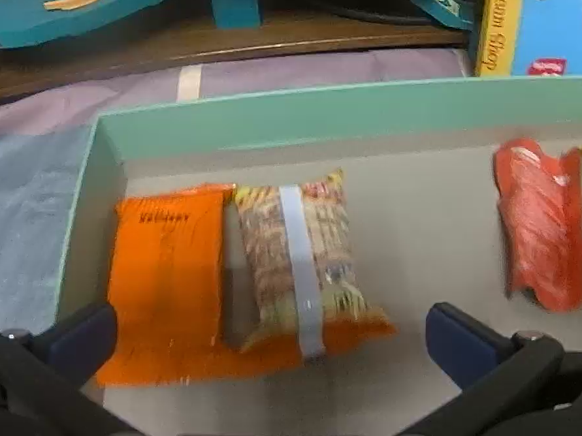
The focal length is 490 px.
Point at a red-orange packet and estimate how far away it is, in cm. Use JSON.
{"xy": [541, 226], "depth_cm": 23.0}
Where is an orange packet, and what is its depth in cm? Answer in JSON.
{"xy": [166, 264], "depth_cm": 23.2}
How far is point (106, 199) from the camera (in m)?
0.256
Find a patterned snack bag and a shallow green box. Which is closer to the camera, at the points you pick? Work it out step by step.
Patterned snack bag: pixel (302, 256), depth ≈ 20.8 cm
Shallow green box: pixel (368, 102), depth ≈ 26.5 cm
Comparison: 20.8 < 26.5
Closer to the camera: patterned snack bag
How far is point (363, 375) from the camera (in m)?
0.212
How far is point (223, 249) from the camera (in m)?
0.243
